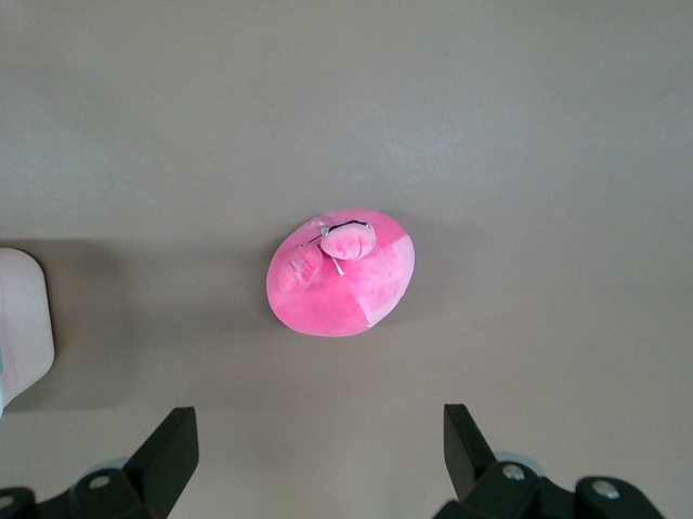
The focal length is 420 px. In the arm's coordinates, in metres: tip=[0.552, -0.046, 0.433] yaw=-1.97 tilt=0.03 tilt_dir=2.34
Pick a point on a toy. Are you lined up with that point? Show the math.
Toy: at (340, 273)
Going straight down, the gripper lands at: (339, 278)
Error right in the picture ~ 0.000 m
Error up in the picture ~ 0.007 m
Picture right, in the arm's axes = (cos(yaw), sin(yaw)) = (cos(-1.97), sin(-1.97)) = (-0.389, -0.921)
Picture up, in the arm's axes = (-sin(yaw), cos(yaw)) = (0.921, -0.389)
Move = error right * picture right + error up * picture up = 0.000 * (-0.389, -0.921) + 0.007 * (0.921, -0.389) = (0.006, -0.003) m
New position = tip + move = (0.552, -0.046) + (0.006, -0.003) = (0.558, -0.049) m
Distance to move = sqrt(0.006**2 + (-0.003)**2) = 0.007 m
Lined up (within 0.02 m)? 0.007 < 0.02, so yes
